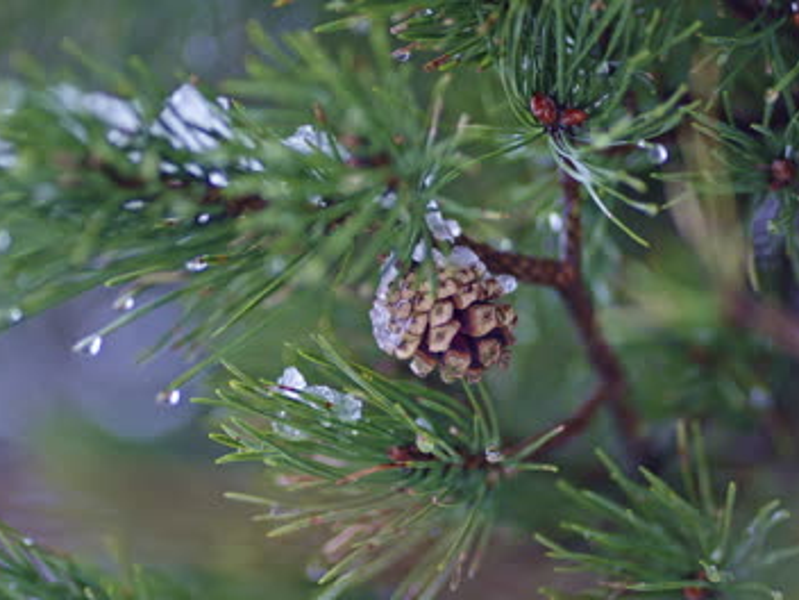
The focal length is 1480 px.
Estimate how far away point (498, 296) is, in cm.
35.0
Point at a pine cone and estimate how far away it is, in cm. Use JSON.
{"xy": [446, 317], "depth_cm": 33.7}
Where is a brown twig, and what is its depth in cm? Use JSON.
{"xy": [579, 317], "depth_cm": 39.8}
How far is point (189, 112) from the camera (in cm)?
31.4
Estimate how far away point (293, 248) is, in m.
0.309
